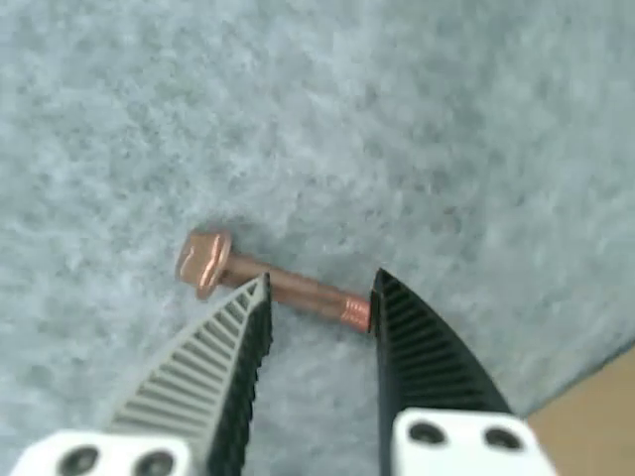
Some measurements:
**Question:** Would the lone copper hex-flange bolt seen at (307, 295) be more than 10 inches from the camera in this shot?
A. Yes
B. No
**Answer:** B. No

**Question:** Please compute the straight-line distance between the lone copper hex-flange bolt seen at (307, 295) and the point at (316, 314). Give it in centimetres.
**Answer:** 1.6 centimetres

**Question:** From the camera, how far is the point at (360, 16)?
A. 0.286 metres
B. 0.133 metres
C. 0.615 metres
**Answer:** B. 0.133 metres

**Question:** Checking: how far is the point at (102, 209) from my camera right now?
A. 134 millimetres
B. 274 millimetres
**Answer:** A. 134 millimetres

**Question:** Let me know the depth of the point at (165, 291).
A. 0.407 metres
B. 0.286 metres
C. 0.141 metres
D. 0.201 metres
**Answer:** C. 0.141 metres

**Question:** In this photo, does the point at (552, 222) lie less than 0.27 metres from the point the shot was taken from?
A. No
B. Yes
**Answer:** B. Yes

